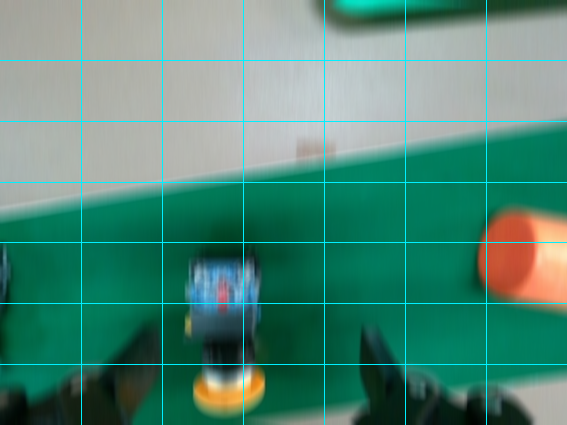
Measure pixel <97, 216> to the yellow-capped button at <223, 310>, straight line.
around 9.6 centimeters
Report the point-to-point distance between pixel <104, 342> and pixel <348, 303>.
around 14.3 centimeters
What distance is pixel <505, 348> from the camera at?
around 19.9 centimeters
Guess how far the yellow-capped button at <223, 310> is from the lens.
around 14.7 centimeters
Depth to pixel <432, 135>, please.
around 25.4 centimeters
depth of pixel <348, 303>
around 19.5 centimeters
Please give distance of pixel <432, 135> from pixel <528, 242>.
around 11.4 centimeters
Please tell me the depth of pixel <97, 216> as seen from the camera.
around 18.8 centimeters
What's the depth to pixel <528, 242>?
around 16.5 centimeters
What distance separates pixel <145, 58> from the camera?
around 24.5 centimeters
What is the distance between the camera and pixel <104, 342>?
around 19.7 centimeters
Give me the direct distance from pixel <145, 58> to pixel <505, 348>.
around 30.2 centimeters
